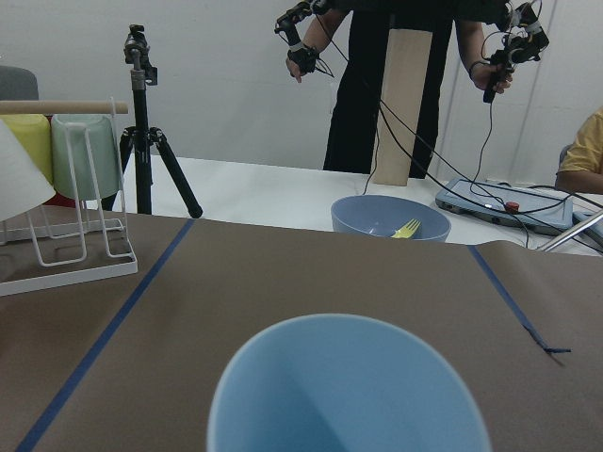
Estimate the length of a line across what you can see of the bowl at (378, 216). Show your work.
True span ~ 19.6 cm
Opposite edges: (330, 211), (450, 222)
Span in pixels = sqrt((450 - 330)**2 + (222 - 211)**2) = 121 px
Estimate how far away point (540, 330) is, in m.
0.44
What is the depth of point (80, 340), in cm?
37.5
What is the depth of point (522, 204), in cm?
102.6
